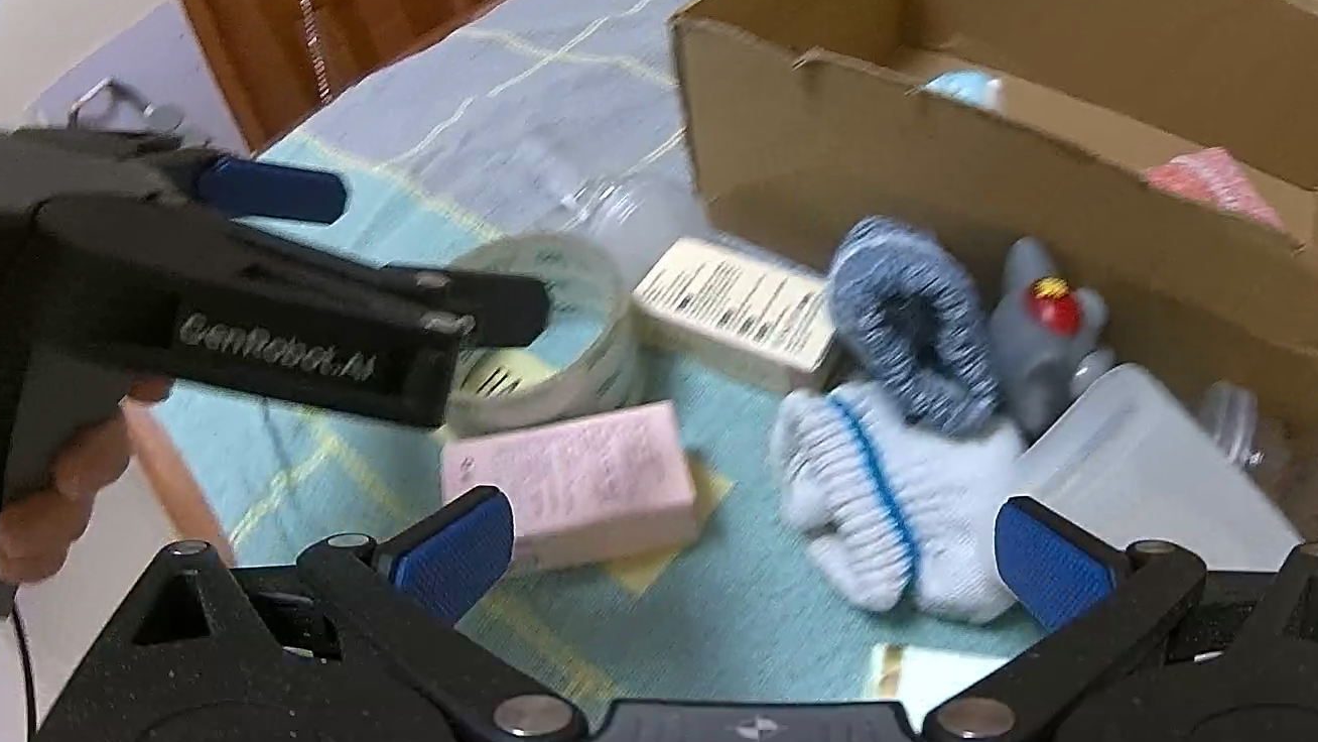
Prompt: Which half of the picture would contain the pink knit roll at (x=1211, y=178), right or left, after a flip that keeps the top and bottom edges where they are?
Response: left

Prompt: Looking at a transparency of this image from the side where it reads correctly, is the cardboard box at (x=1035, y=199) to the right or left?
Response: right

Prompt: In a frame centered on the blue-grey sock roll at (x=914, y=330) with image x pointing right, is the x coordinate of the pink knit roll at (x=1211, y=178) negative or positive?
Response: positive

